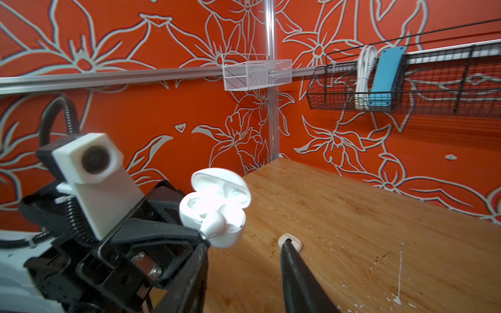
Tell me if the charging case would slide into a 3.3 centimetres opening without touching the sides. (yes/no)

no

